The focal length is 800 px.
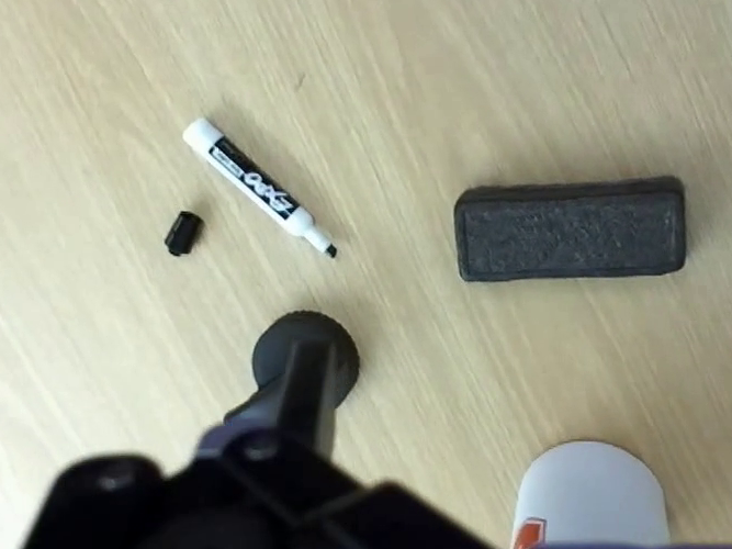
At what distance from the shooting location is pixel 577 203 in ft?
1.418

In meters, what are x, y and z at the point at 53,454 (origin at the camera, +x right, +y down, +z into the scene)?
(-0.234, 0.135, 0.613)

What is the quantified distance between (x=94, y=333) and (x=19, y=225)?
0.089m

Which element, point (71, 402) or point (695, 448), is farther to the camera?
point (71, 402)

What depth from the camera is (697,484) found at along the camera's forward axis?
0.489 m

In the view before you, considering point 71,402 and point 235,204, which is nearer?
point 235,204

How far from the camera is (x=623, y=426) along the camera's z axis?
1.611 feet

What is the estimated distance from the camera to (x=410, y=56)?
46.3 centimetres

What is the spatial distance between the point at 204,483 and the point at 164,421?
0.488 m

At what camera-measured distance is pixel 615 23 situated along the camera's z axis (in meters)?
0.429

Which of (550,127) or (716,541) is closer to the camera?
(550,127)

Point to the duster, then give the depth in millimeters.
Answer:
(571, 231), 438 millimeters

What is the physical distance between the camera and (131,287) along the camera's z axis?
0.555 meters

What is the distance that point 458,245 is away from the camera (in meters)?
0.457

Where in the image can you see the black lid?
[306, 331]

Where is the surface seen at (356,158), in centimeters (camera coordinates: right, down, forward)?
(-0.6, -7.0, 48.8)

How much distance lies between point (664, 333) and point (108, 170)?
0.365m

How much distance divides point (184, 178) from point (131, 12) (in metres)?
0.105

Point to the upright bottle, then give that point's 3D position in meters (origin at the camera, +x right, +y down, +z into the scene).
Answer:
[595, 495], at (0.128, 0.124, 0.445)

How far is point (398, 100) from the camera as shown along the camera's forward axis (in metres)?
0.471
